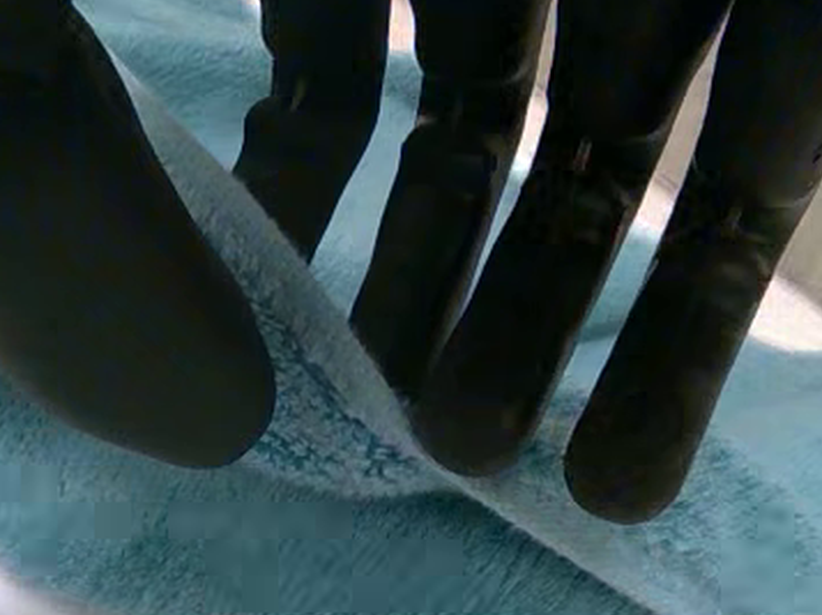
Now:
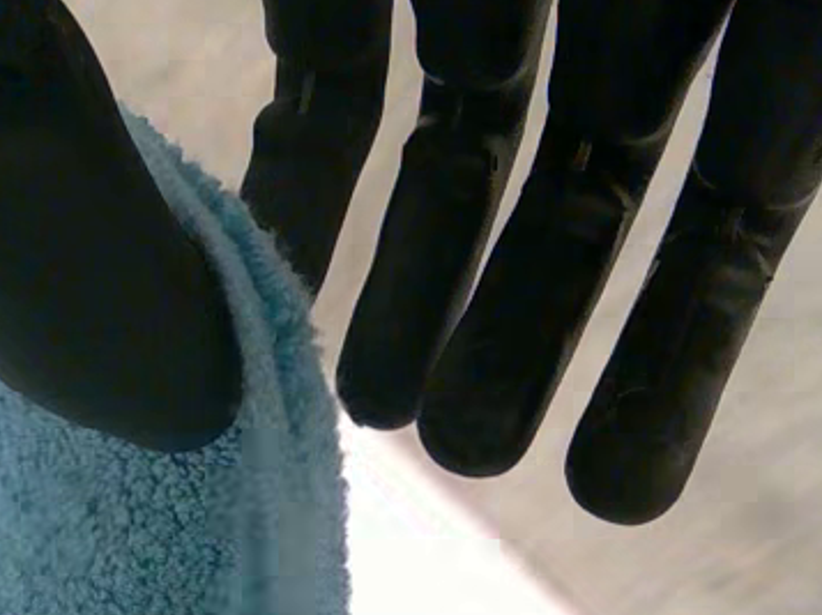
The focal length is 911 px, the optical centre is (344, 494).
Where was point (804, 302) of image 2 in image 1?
out of view
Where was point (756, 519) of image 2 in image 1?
out of view
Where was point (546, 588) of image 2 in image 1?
out of view
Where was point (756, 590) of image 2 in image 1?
out of view
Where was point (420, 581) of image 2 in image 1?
out of view
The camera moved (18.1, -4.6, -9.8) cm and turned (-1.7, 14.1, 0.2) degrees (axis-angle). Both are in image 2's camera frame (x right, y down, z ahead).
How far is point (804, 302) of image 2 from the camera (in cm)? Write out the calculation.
Same point in image 1: out of view, so can't triangulate
Depth by eye ≈ 58.7 cm
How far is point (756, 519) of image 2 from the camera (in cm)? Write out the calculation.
Same point in image 1: out of view, so can't triangulate
Depth by eye ≈ 63.0 cm
